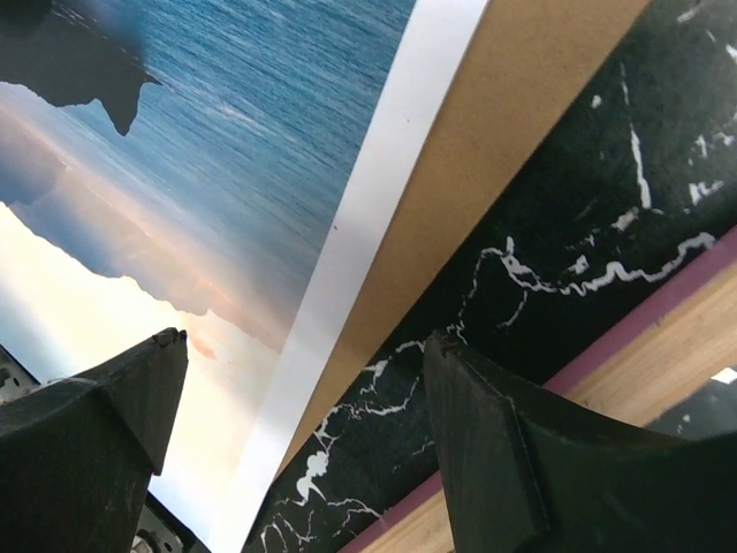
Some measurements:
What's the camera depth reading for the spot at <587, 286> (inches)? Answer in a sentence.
The depth of the spot at <587, 286> is 5 in.
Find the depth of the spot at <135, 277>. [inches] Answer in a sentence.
The image puts the spot at <135, 277> at a depth of 8 in.
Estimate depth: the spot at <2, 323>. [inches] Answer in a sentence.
The distance from the camera to the spot at <2, 323> is 11 in.
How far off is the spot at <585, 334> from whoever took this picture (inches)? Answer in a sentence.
The estimated depth of the spot at <585, 334> from the camera is 5 in.
